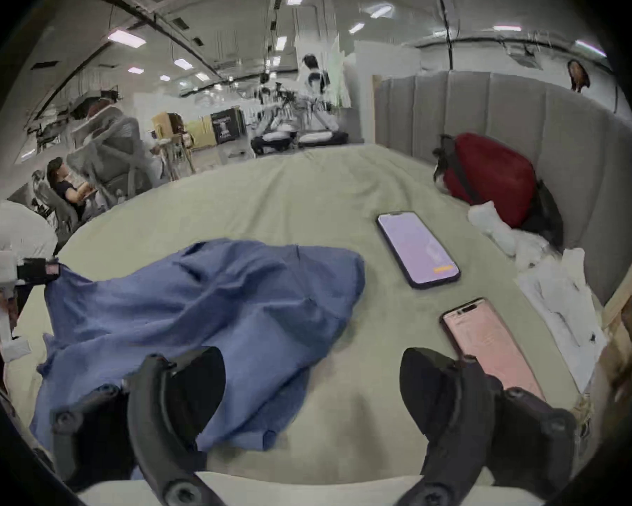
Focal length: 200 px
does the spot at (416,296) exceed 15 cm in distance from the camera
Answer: yes
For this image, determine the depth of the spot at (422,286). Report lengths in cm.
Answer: The camera is 21.1 cm from the spot at (422,286).
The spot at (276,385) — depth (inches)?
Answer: I'd estimate 5.2 in.
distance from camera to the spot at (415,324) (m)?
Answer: The depth is 0.178 m.
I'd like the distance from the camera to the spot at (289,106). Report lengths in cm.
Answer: 280.0 cm from the camera.
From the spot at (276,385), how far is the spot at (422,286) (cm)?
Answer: It comes to 18.6 cm.
